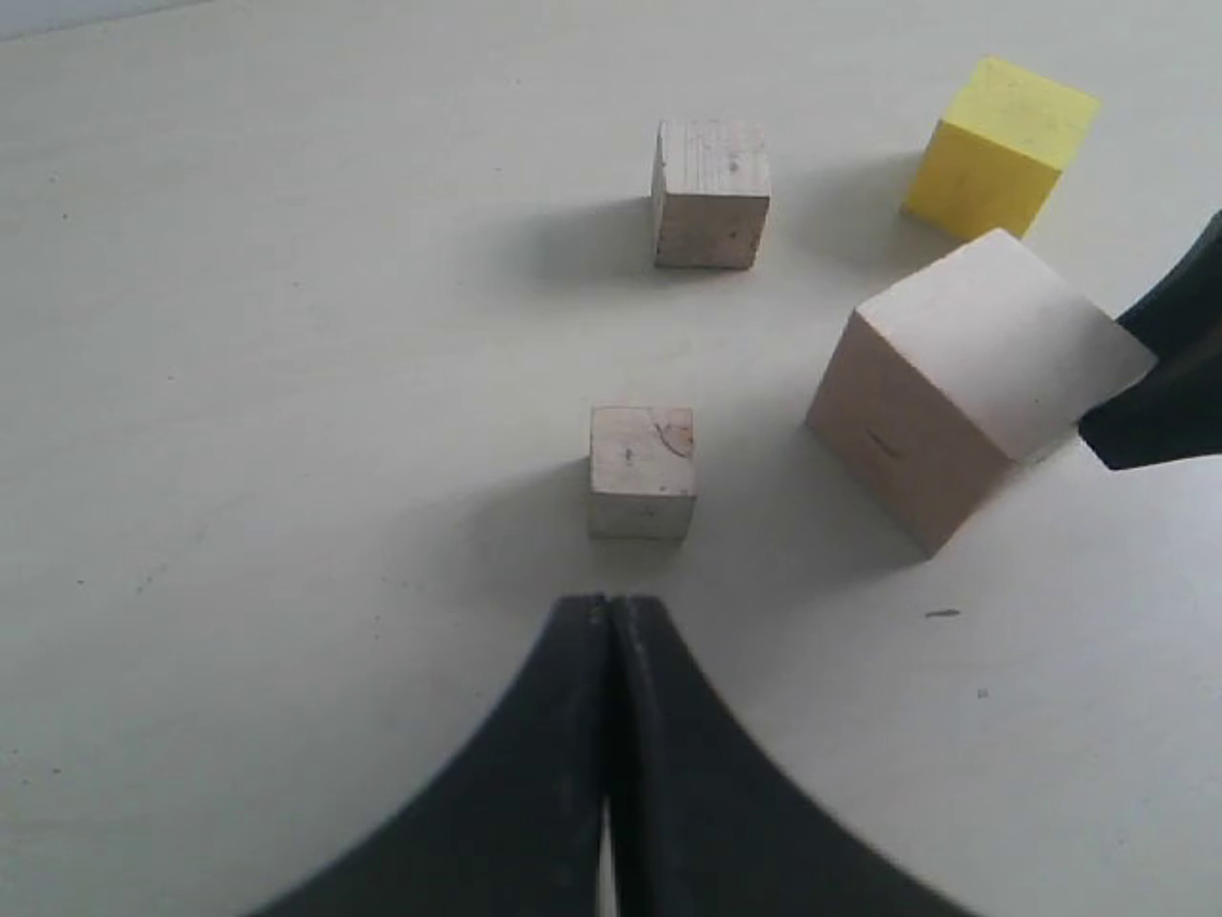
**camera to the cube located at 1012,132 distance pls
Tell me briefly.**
I'd estimate 43.5 centimetres.

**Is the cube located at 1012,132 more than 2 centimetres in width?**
yep

